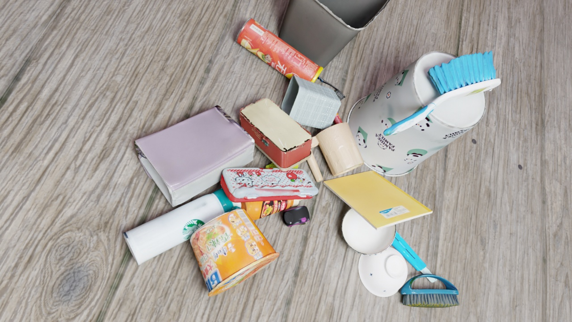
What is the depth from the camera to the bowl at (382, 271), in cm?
90.7
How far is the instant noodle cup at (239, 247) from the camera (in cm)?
77.6
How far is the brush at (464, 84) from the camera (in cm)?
79.7
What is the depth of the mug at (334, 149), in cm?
95.9
